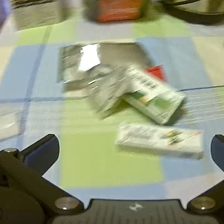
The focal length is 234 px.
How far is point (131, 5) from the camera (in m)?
0.56
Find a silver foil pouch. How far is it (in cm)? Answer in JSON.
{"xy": [102, 60], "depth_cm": 41.7}
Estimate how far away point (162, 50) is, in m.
0.52
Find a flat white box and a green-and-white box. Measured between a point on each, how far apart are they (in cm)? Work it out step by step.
Flat white box: pixel (160, 140), depth ~ 32.8 cm
Green-and-white box: pixel (155, 97), depth ~ 37.3 cm
Offset across the image ~ 5.9 cm
Depth offset = 37.3 - 32.8 = 4.5 cm
Total distance = sqrt(offset across the image**2 + depth offset**2) = sqrt(5.9**2 + 4.5**2) = 7.4 cm
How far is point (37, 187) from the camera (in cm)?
6.6
